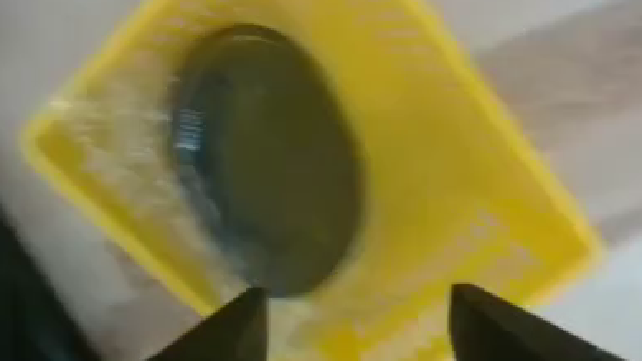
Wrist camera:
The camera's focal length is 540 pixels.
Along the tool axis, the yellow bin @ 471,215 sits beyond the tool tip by 0.111 meters.
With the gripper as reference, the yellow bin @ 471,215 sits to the right.
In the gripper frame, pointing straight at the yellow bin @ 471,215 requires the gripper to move down.
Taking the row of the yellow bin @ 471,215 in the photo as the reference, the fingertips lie below it.
